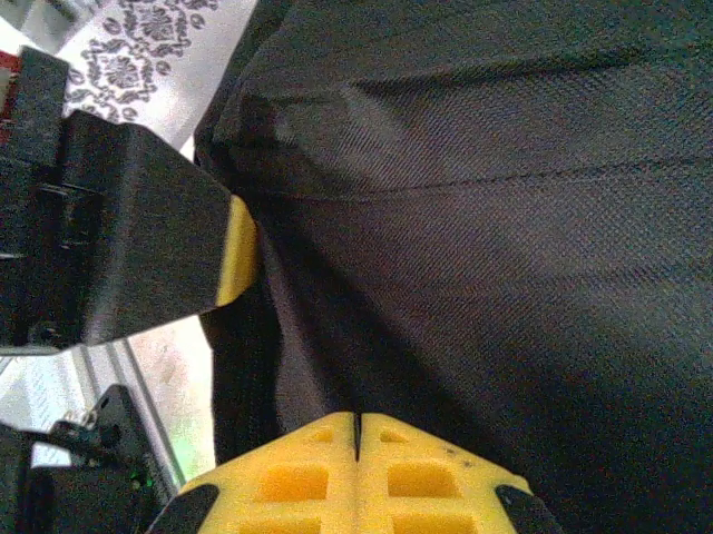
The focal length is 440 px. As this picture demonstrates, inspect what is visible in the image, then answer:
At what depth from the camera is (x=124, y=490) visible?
27.6cm

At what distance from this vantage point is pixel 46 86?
0.092 meters

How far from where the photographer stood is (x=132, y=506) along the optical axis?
27.4 cm

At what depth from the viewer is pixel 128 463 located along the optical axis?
0.978ft

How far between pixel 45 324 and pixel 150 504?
229 millimetres

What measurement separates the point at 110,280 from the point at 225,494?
7.3 centimetres

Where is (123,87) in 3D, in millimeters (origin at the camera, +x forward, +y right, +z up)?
(441, -238, 188)

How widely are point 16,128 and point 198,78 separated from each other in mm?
441

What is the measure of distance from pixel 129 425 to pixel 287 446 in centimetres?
30.6

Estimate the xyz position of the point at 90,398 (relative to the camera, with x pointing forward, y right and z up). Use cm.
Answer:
(38.0, -23.3, -11.1)

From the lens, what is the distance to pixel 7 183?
0.084 m

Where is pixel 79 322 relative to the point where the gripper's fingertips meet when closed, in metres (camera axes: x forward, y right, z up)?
(0.021, -0.074, 0.022)

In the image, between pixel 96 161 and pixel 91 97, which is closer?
pixel 96 161

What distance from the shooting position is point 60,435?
11.46 inches

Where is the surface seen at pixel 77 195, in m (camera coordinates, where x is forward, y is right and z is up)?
(0.109, -0.070, 0.019)

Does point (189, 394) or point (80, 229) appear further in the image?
point (189, 394)

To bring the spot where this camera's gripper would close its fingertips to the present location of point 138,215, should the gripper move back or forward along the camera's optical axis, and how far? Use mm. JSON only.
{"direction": "forward", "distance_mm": 21}

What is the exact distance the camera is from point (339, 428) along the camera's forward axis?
82mm

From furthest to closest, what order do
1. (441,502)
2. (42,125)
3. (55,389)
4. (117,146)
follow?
1. (55,389)
2. (117,146)
3. (42,125)
4. (441,502)

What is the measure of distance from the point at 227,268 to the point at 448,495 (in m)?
0.095

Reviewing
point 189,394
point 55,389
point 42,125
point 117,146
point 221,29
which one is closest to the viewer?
point 42,125

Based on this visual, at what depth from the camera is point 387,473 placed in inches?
2.67

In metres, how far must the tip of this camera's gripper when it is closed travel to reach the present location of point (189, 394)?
0.254

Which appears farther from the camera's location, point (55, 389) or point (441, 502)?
point (55, 389)

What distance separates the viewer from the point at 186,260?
0.127 meters

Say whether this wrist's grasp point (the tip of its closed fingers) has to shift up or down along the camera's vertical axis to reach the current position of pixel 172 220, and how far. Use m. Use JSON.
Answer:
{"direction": "up", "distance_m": 0.050}

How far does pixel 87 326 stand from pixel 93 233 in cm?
2.4
